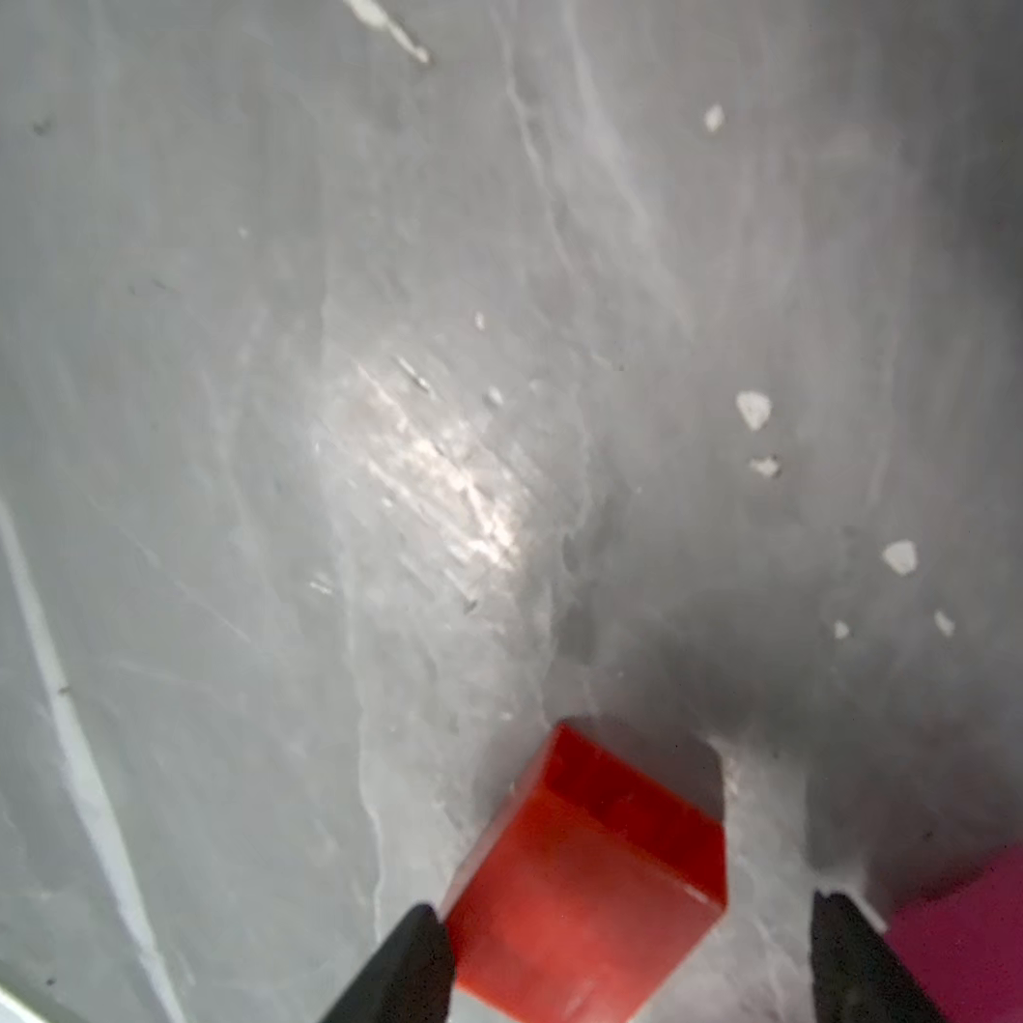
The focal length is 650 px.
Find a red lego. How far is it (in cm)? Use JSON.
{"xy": [585, 895], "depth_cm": 9.0}
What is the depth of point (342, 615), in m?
0.097
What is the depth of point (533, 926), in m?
0.092
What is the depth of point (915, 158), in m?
0.072
